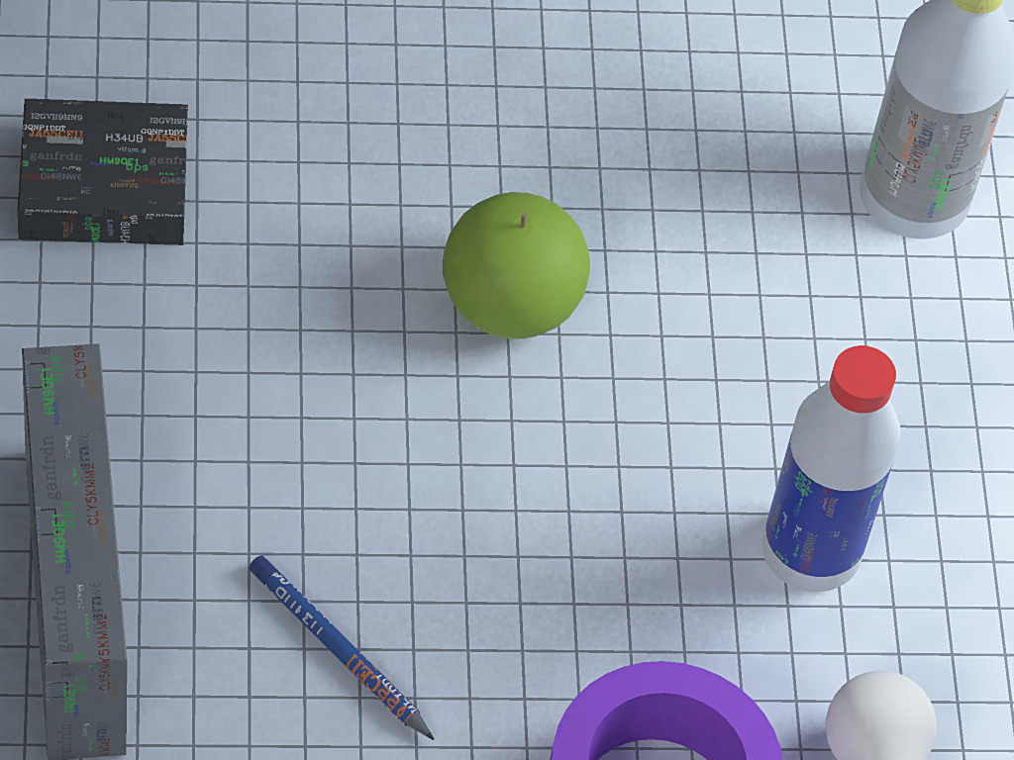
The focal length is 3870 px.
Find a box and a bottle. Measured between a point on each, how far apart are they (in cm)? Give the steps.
Box: pixel (74, 552), depth ~ 181.3 cm
Bottle: pixel (834, 474), depth ~ 185.7 cm
Difference across the image ~ 36.2 cm
Depth difference = 185.7 - 181.3 = 4.4 cm
Straight-line distance = sqrt(difference across the image**2 + depth difference**2) = sqrt(36.2**2 + 4.4**2) = 36.5 cm
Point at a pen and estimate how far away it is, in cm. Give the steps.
Pixel: (339, 645)
Opposite edges: (253, 559), (433, 739)
Size in pixels = sqrt((433 - 253)**2 + (739 - 559)**2) = 255 px
Physical size ~ 13.0 cm
Distance = focal length * physical size / size in pixels = 3870 * 13.0 / 255 = 197.3 cm
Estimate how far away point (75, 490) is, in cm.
183.2
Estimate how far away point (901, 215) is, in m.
2.06
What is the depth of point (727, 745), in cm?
186.3
